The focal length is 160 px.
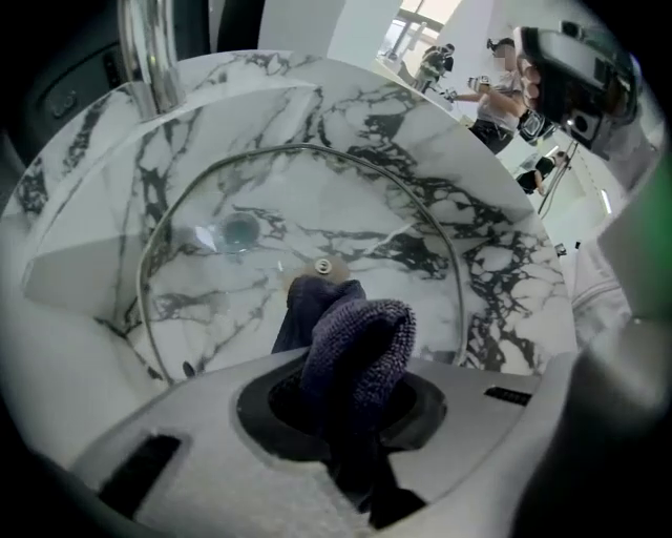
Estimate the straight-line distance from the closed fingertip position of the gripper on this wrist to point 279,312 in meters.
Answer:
0.079

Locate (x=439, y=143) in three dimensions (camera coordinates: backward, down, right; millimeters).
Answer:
(-139, -147, 124)

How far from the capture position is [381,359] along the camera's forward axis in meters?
0.065

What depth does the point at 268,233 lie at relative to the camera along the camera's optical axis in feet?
0.603

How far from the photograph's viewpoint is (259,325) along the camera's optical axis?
14.6 cm

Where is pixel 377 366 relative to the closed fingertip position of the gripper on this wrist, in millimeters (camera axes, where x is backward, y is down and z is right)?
(45, -8, 12)

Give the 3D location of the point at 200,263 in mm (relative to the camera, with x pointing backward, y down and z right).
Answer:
(-150, -5, -155)

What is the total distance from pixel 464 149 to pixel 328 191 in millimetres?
193

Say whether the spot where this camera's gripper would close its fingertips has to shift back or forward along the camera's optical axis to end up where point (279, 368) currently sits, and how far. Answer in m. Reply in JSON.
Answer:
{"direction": "back", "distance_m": 0.036}

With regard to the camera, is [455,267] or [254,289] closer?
[254,289]

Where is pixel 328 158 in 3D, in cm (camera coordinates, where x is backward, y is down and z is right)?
(-24.3, -18.9, -1.2)

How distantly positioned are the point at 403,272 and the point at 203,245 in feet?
0.861

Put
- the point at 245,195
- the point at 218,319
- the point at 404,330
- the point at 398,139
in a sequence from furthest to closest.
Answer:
1. the point at 245,195
2. the point at 398,139
3. the point at 218,319
4. the point at 404,330

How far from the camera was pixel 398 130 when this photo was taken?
0.155m

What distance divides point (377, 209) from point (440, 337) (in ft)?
0.703

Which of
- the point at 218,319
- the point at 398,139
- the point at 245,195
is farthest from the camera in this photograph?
the point at 245,195

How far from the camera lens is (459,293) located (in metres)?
0.210

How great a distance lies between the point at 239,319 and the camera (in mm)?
142

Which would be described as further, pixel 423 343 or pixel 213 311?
pixel 423 343

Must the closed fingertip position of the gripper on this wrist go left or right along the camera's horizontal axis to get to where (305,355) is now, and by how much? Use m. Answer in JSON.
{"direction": "left", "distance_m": 0.026}

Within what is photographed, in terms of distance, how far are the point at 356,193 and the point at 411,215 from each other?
0.316 feet

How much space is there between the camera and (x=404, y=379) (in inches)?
2.65

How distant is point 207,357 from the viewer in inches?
4.78

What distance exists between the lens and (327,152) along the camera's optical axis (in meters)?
0.236

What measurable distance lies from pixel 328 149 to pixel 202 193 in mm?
202

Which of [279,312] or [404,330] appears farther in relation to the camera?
[279,312]

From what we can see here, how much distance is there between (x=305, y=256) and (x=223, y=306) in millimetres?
105
